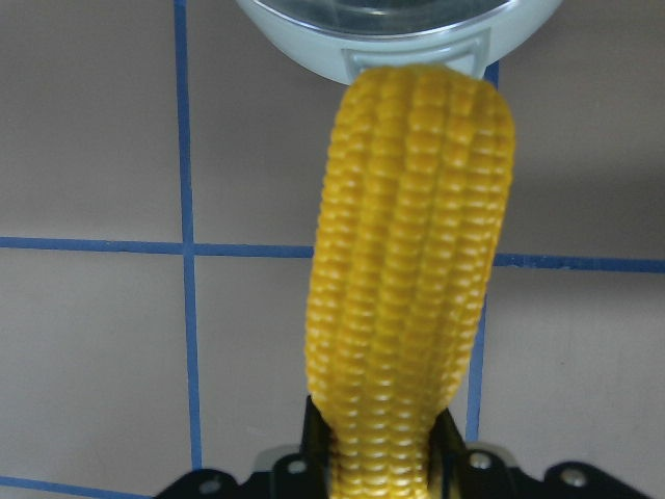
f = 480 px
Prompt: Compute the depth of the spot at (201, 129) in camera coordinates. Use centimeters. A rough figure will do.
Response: It's about 39 centimeters away.

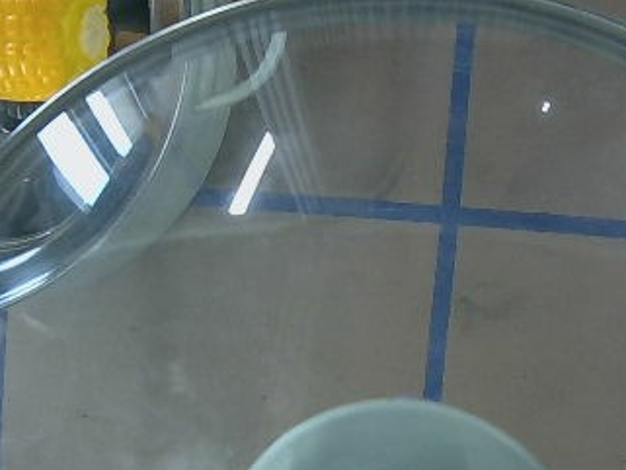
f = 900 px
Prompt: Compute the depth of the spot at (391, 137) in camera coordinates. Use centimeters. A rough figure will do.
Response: It's about 46 centimeters away.

